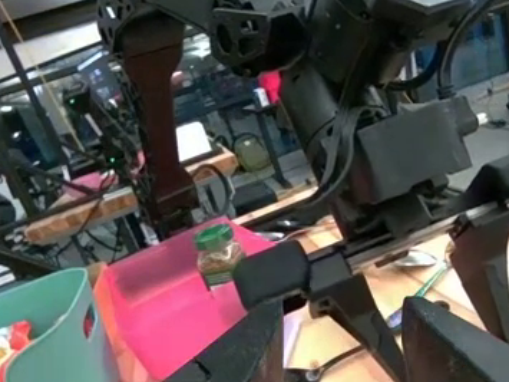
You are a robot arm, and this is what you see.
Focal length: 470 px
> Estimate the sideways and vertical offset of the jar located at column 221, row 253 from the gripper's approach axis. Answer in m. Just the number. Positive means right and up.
-0.108, -0.139
